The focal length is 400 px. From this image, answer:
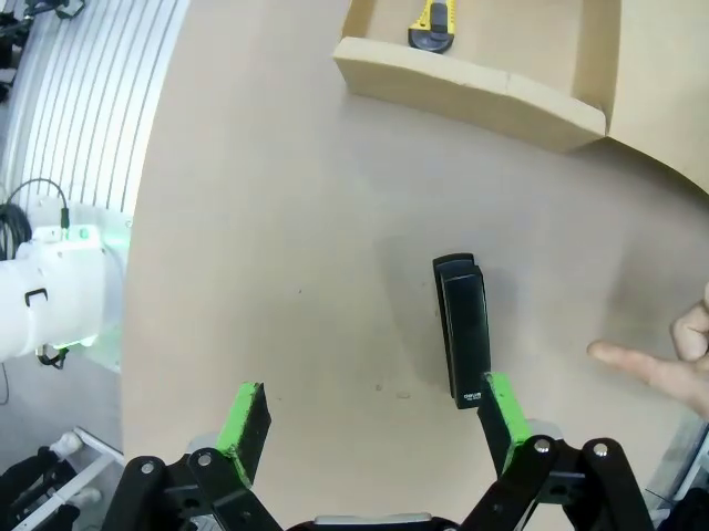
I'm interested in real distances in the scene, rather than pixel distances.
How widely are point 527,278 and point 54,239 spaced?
61.7 cm

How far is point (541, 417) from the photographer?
12.61 inches

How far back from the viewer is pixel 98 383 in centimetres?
142.3

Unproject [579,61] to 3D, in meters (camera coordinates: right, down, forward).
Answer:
(0.192, -0.182, 0.269)

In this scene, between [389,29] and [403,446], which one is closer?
[389,29]

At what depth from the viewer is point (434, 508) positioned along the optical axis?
34.5 cm

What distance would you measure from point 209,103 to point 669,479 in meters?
1.938

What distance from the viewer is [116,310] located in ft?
1.636

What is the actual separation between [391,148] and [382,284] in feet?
0.360

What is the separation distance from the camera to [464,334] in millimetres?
275

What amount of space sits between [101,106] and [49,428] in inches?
74.85

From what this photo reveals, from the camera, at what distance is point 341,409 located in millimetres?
342

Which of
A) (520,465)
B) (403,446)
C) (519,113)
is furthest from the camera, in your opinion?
(403,446)

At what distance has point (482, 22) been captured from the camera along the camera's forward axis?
281 millimetres

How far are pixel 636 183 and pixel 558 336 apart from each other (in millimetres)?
154

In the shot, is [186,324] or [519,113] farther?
[186,324]

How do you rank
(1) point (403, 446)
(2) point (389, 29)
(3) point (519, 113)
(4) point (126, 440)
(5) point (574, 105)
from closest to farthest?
(5) point (574, 105), (3) point (519, 113), (2) point (389, 29), (1) point (403, 446), (4) point (126, 440)

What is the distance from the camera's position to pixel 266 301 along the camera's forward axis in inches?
13.26

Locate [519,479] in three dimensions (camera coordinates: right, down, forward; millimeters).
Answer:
(39, 49, 81)

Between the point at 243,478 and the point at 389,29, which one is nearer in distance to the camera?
the point at 243,478

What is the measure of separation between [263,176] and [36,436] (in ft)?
7.490

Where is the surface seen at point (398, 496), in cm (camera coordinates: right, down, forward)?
(4.3, 21.5, 34.7)

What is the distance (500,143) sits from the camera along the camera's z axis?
29.5 cm
